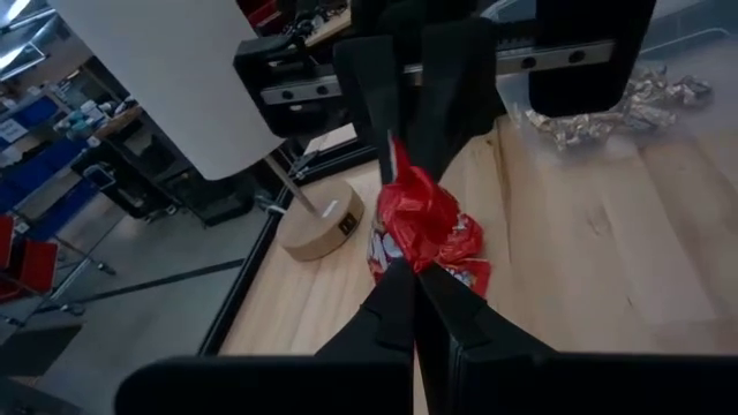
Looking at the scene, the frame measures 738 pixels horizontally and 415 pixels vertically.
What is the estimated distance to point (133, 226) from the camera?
4.24 meters

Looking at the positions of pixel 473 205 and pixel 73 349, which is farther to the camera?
pixel 73 349

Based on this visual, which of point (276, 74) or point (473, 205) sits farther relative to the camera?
point (473, 205)

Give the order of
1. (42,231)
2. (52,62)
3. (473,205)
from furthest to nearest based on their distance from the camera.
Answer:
1. (52,62)
2. (42,231)
3. (473,205)

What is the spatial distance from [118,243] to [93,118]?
148.9 centimetres

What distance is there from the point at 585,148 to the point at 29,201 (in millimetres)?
5078

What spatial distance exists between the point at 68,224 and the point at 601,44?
510.3 centimetres

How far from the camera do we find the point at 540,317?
0.32 meters

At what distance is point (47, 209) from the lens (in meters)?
3.91

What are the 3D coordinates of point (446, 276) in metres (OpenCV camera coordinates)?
(0.018, 0.016, 0.090)

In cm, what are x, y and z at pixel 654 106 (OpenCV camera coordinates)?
(29.3, -10.8, 38.2)

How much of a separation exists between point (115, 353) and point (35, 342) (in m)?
1.41

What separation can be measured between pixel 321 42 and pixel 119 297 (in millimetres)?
2563

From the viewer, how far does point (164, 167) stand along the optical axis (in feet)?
11.33

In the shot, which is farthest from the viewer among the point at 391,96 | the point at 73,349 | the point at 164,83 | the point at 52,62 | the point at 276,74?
the point at 52,62

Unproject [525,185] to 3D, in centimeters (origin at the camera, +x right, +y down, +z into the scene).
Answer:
(17.9, -3.0, 43.3)

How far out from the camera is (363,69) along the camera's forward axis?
0.16m

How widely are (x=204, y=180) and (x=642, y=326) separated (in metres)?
2.98

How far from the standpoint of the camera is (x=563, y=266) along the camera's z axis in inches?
13.26

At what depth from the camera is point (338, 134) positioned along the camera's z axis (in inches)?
31.73

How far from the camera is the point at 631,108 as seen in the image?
38.4 centimetres

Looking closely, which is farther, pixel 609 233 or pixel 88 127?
pixel 88 127

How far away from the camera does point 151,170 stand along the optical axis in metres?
3.38
